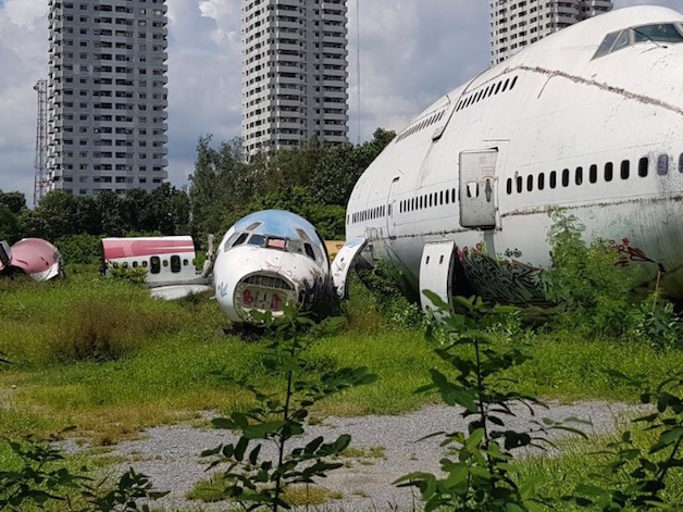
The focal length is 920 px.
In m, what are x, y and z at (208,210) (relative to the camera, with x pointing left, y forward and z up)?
(9.45, 67.64, 3.36)

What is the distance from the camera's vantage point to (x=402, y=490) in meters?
7.32

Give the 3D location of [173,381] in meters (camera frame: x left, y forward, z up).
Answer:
(2.30, 13.26, -1.72)

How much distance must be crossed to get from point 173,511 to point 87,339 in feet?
33.3

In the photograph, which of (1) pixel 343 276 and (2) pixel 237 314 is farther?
(1) pixel 343 276

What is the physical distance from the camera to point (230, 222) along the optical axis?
6146cm

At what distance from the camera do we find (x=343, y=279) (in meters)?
21.5

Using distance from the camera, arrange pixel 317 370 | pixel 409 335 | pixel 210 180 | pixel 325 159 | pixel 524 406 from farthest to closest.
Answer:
pixel 210 180
pixel 325 159
pixel 409 335
pixel 524 406
pixel 317 370

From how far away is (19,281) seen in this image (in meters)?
37.8

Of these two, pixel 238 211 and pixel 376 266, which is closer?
pixel 376 266

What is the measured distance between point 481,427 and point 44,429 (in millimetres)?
8450

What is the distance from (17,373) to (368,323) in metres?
6.32

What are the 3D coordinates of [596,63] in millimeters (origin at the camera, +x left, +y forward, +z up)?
(-4033, 14114, 3044)

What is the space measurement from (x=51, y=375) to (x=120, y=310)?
18.1 ft

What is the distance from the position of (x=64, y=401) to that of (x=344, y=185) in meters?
44.6

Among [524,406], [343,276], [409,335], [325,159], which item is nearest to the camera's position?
[524,406]

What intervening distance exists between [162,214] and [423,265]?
64.8 metres

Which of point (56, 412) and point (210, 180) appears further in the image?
point (210, 180)

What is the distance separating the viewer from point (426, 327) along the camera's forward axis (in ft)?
8.07

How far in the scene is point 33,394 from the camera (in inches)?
499

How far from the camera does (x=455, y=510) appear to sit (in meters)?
2.43

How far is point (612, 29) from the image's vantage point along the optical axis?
14.4 m

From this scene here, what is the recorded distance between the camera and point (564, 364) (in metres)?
11.9
